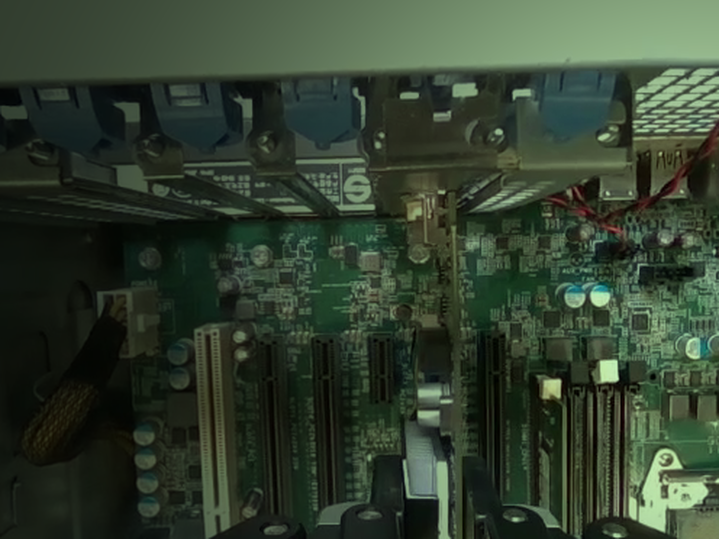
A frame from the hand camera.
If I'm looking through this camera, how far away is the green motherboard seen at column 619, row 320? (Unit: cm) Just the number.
20.9

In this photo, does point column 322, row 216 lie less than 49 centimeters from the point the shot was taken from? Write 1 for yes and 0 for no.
1

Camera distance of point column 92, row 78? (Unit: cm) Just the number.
6.3

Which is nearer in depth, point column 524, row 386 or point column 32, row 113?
point column 32, row 113

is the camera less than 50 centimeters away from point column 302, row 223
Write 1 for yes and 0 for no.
1

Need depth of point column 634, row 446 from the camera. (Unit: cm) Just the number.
21.0

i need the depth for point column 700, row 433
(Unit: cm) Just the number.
20.8

